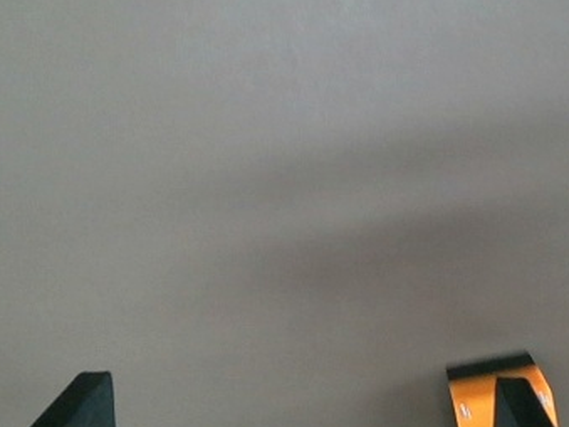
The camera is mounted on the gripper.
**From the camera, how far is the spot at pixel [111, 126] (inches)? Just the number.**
20.9

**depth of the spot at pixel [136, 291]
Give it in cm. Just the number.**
55.9

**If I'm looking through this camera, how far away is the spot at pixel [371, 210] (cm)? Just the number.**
51.7

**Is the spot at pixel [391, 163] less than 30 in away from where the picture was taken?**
Yes.

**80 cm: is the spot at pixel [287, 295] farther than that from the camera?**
No.

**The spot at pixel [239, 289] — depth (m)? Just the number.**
0.547

